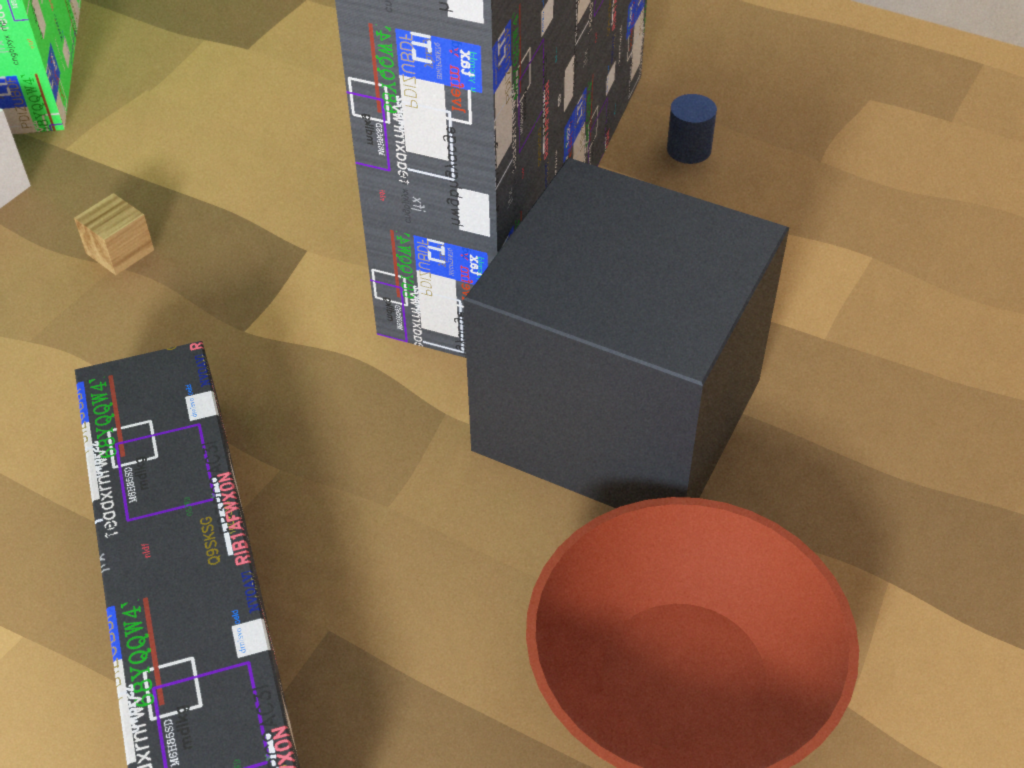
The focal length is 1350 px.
Could you estimate how far the cube at pixel x=114, y=234 is from the camera? Answer in a sentence.
From the lens, the cube at pixel x=114, y=234 is about 55.7cm away.

Could you estimate how far the cap at pixel x=691, y=128 is from the camera? Answer in a sentence.
From the lens, the cap at pixel x=691, y=128 is about 59.8cm away.

Could you estimate how far the spot at x=690, y=446 is from the camera? Answer in a sentence.
From the lens, the spot at x=690, y=446 is about 44.2cm away.

Could you estimate how far the bowl at pixel x=692, y=638 is from the camera? Answer in a sentence.
From the lens, the bowl at pixel x=692, y=638 is about 44.8cm away.

